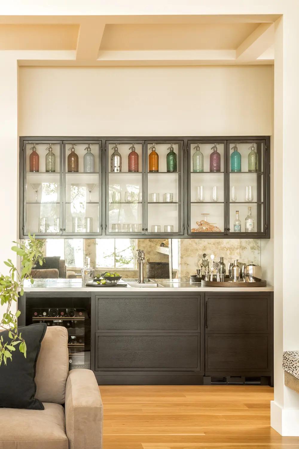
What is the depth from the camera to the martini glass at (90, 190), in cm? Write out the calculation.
Opposite edges: (94, 183), (89, 201)
Physical size across the line of sight ≈ 19.5 cm
Size in the image = √((94 - 89)² + (201 - 183)²) = 19 px
Focal length ≈ 440 px
Depth = focal length · physical size / size in the image = 440 · 19.5 / 19 = 451.6 cm
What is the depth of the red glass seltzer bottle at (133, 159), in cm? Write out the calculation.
Opposite edges: (133, 144), (133, 172)
Physical size across the line of sight ≈ 30.3 cm
Size in the image = 172 - 144 = 28 px
Depth = focal length · physical size / size in the image = 440 · 30.3 / 28 = 476.1 cm
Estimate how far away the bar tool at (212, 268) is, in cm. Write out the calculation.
Opposite edges: (212, 254), (212, 281)
Physical size across the line of sight ≈ 29.2 cm
Size in the image = 281 - 254 = 27 px
Depth = focal length · physical size / size in the image = 440 · 29.2 / 27 = 475.9 cm
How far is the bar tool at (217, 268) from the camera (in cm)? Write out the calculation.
Opposite edges: (216, 261), (216, 281)
Physical size across the line of sight ≈ 22.2 cm
Size in the image = 281 - 261 = 20 px
Depth = focal length · physical size / size in the image = 440 · 22.2 / 20 = 488.4 cm
